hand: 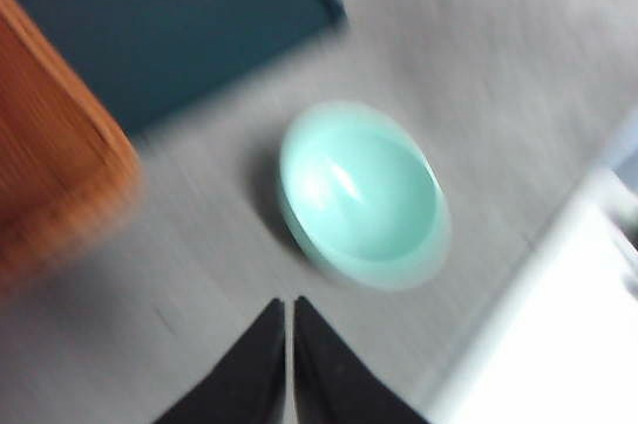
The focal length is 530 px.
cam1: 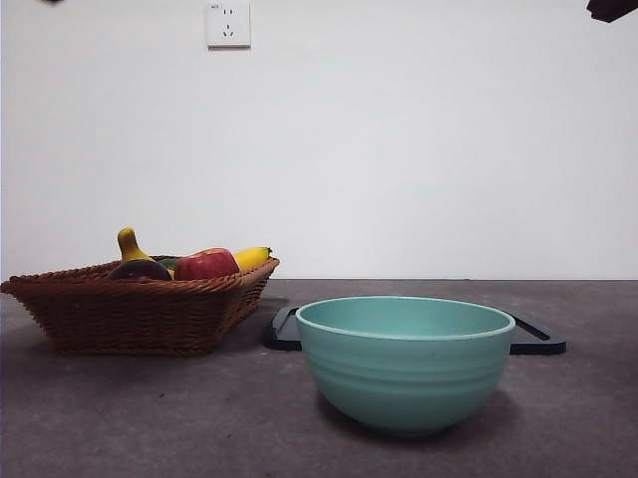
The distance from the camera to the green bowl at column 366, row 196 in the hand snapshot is 429 millimeters.
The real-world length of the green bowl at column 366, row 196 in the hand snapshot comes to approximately 169 millimeters.
